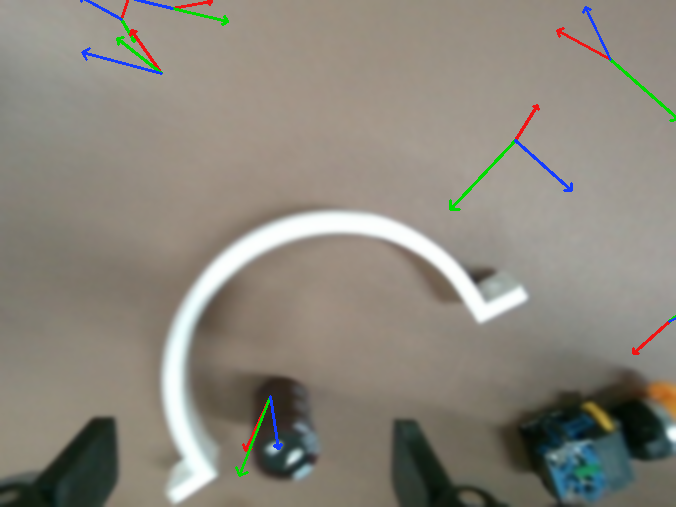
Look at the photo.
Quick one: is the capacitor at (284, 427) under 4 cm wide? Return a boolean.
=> true
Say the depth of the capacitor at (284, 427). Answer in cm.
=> 20.4 cm
